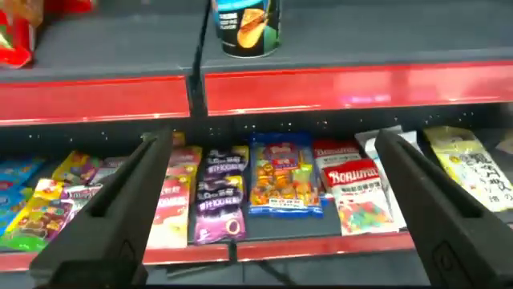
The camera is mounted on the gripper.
Operator: Hey, how wide's the candy packets seen at <280, 177>?
Robot: Close to 16.1 cm.
Operator: Estimate, in the real 3D scene, the distance from the can seen at <246, 29> to the candy packets seen at <280, 177>.
Robot: Approximately 41.2 cm.
Operator: which is nearer, the candy packets seen at <280, 177> or the can seen at <246, 29>
Robot: It looks like the can is nearer.
